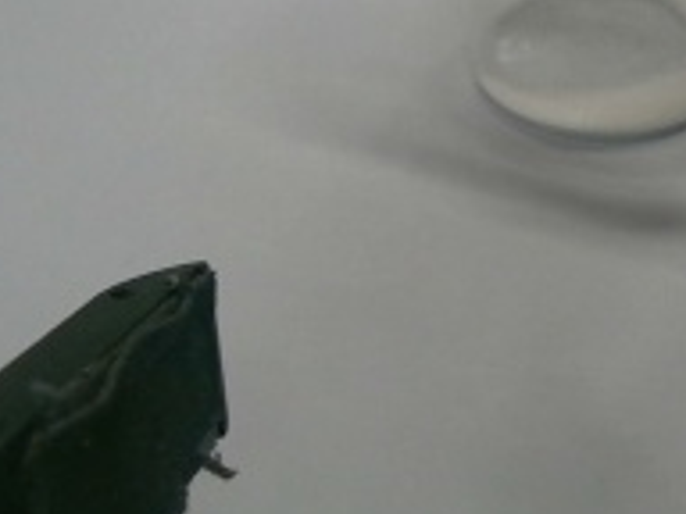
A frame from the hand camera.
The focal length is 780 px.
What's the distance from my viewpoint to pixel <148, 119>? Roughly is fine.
0.24 meters
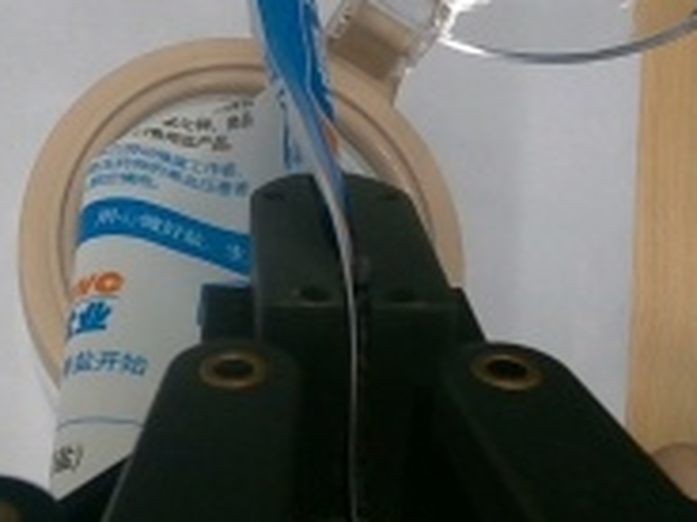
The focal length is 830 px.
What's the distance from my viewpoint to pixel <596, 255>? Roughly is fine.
0.28 meters
